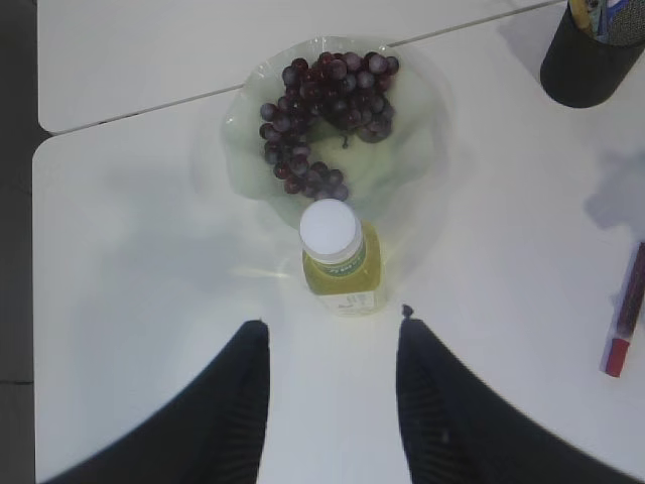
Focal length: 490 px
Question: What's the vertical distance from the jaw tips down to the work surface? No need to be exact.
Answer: 38 cm

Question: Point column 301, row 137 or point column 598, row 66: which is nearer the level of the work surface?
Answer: point column 301, row 137

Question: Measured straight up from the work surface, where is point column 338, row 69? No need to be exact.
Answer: 10 cm

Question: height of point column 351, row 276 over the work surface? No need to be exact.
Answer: 15 cm

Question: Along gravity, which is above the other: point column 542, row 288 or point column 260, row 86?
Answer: point column 260, row 86

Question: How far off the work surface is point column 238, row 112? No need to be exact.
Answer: 5 cm

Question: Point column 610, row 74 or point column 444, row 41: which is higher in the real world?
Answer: point column 610, row 74

